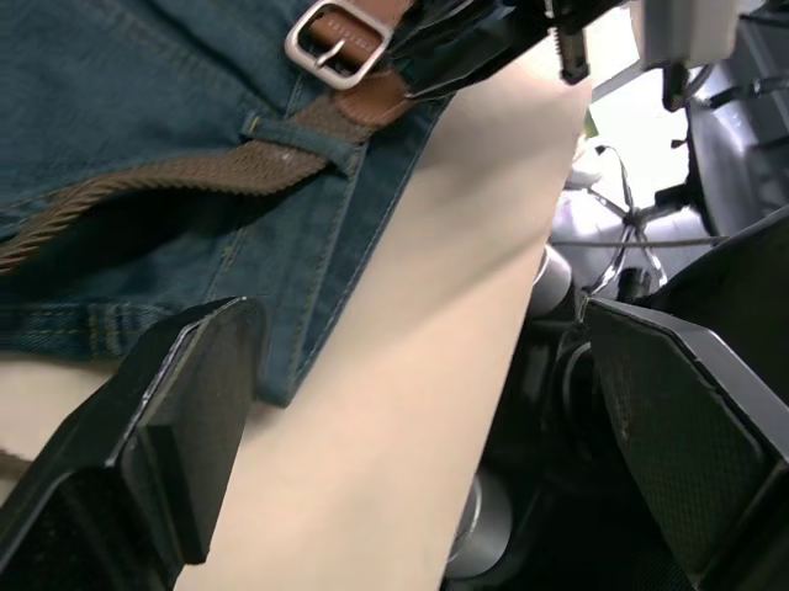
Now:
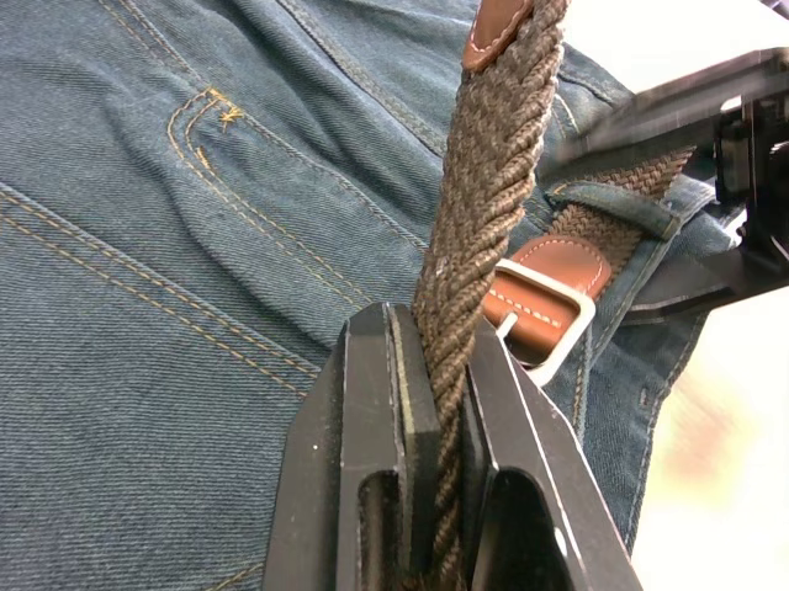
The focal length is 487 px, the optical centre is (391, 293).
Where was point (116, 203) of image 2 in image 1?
out of view
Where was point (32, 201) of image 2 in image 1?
out of view
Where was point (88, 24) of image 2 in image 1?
out of view
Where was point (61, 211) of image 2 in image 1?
out of view
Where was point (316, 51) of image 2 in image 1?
out of view
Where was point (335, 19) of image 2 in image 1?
out of view
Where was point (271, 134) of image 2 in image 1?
out of view
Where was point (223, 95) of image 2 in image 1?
out of view
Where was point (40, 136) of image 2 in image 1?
out of view
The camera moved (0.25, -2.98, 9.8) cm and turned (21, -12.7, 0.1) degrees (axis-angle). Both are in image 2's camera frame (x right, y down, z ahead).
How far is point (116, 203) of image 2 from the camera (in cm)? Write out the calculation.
Same point in image 1: out of view, so can't triangulate
Depth by eye ≈ 14.2 cm
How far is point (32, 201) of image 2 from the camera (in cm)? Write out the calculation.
Same point in image 1: out of view, so can't triangulate
Depth by eye ≈ 13.5 cm
